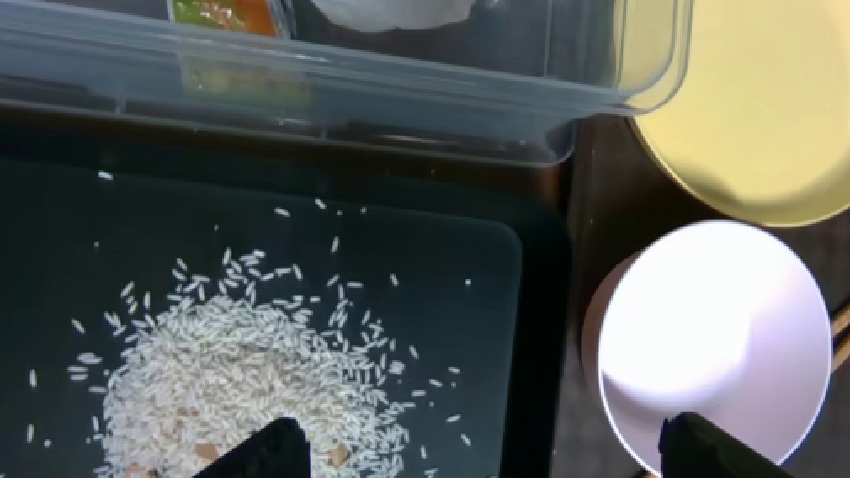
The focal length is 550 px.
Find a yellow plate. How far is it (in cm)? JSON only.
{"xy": [776, 132], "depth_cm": 30.3}
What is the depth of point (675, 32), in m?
0.180
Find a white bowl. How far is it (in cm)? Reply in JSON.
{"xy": [714, 344], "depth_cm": 28.8}
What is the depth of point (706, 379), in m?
0.288
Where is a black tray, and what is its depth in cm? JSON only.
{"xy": [29, 209], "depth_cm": 22.1}
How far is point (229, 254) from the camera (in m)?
0.238
